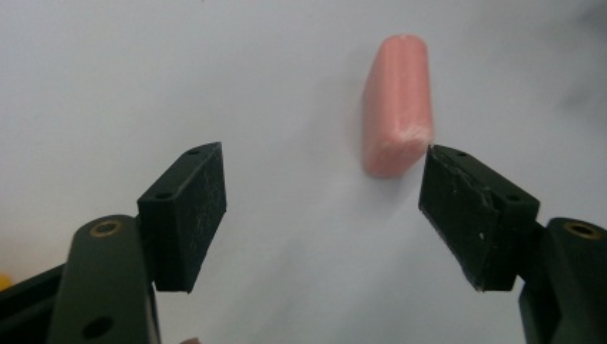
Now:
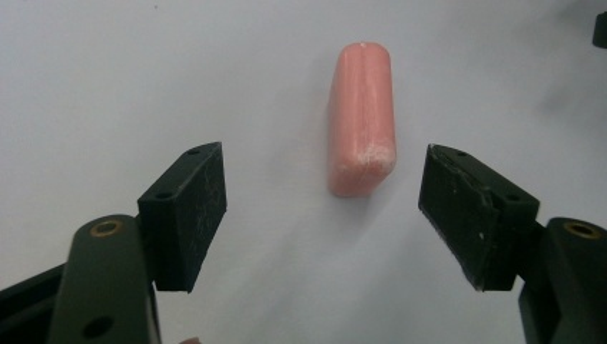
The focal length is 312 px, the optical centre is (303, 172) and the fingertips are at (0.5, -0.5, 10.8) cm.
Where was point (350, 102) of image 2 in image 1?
[392, 87]
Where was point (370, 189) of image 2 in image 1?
[403, 170]
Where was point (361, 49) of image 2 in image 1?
[401, 41]
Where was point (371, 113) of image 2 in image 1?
[411, 97]
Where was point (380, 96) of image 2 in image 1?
[419, 82]
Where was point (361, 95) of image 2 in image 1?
[401, 81]
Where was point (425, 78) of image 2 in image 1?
[454, 72]
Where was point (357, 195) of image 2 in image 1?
[390, 176]
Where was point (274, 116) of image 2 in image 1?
[312, 104]
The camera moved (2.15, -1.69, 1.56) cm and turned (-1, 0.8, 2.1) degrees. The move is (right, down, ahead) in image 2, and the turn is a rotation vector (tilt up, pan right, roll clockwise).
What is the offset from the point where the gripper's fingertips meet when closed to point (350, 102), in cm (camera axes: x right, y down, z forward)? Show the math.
In image 1: (392, 87)
Lens distortion: small
Corrected for the turn = (392, 87) rotated by (1, -0.8, -2.1) degrees = (384, 78)
Shift in x = 384 - 350 = 34 px
Pixels from centre = 384 - 303 = 81 px
Depth = (focal length * move right - pixels from centre * move ahead) / shift = (312 * 2.15 - 81 * 1.56) / 34 = (670.8 - 126.36) / 34 = 544.44 / 34 = 16.0 cm
Right of the camera = (x - centre x) * depth / focal length = (350 - 303) * 16.0 / 312 = 2.4 cm
Down from the camera = (y - centre y) * depth / focal length = (102 - 172) * 16.0 / 312 = -3.6 cm
From the fingertips = (right, down, depth) - fingertips = (2.4, -3.6, 16.0) - (0.5, -0.5, 10.8) = (1.9, -3.1, 5.2) cm
Between the fingers? no
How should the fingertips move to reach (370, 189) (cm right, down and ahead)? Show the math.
In image 1: (403, 170)
Lens distortion: small
Corrected for the turn = (403, 170) rotated by (1, -0.8, -2.1) degrees = (398, 161)
Shift in x = 398 - 370 = 28 px
Pixels from centre = 398 - 303 = 95 px
Depth = (focal length * move right - pixels from centre * move ahead) / shift = (312 * 2.15 - 95 * 1.56) / 28 = (670.8 - 148.2) / 28 = 522.6 / 28 = 18.7 cm
Right of the camera = (x - centre x) * depth / focal length = (370 - 303) * 18.7 / 312 = 4.0 cm
Down from the camera = (y - centre y) * depth / focal length = (189 - 172) * 18.7 / 312 = 1.0 cm
From the fingertips = (right, down, depth) - fingertips = (4.0, 1.0, 18.7) - (0.5, -0.5, 10.8) = (3.5, 1.5, 7.9) cm
Between the fingers? no
